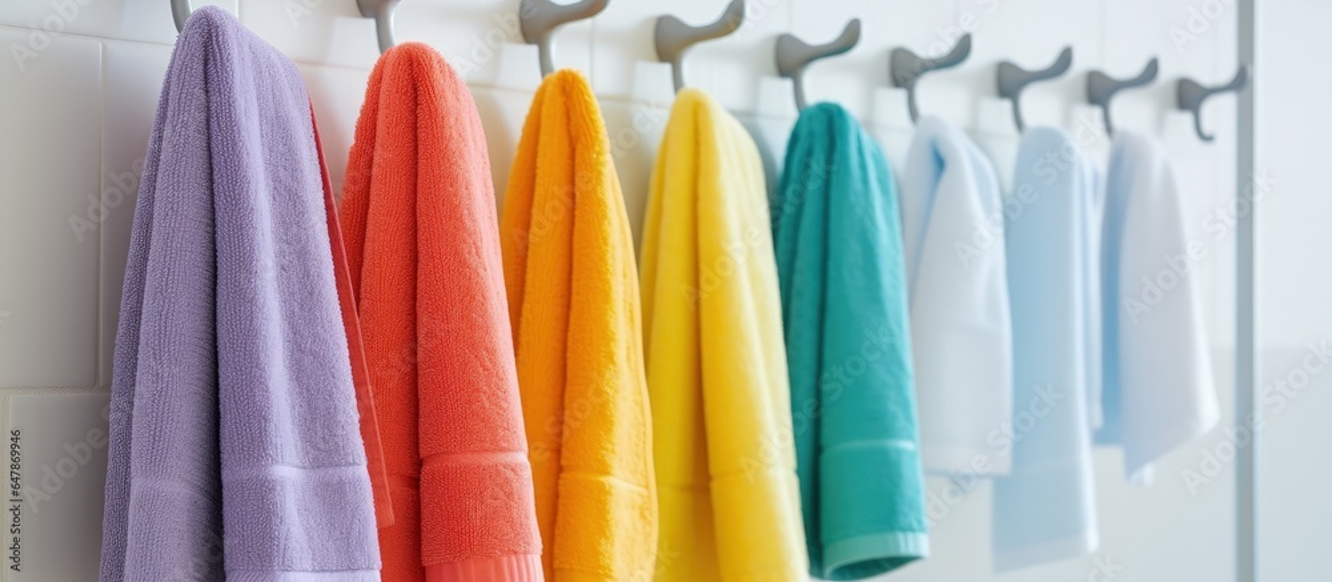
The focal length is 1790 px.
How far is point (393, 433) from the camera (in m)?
1.245
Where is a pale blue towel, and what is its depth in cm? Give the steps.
Position in the image: (1050, 356)
Endpoints: (1046, 560), (1058, 132)
Size in the image = √((1058 - 1046)² + (560 - 132)²) = 428 px
True size ≈ 38.0 cm
Depth = focal length · true size / size in the image = 1790 · 38.0 / 428 = 158.9 cm
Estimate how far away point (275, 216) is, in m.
1.198
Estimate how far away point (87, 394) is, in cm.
123.1
